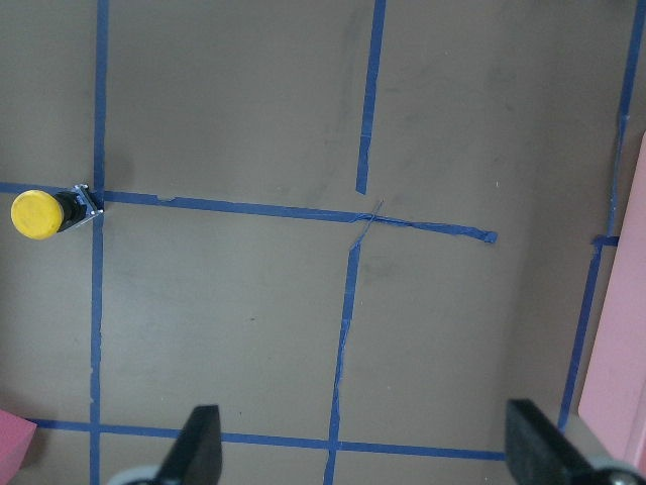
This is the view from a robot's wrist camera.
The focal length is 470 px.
estimated depth of the surface at (625, 280) (mm)	434
the surface at (570, 374) depth beyond the surface at (25, 23) (mm)	69
viewer distance to the surface at (251, 34) (mm)	414
the surface at (165, 385) camera range (mm)	469
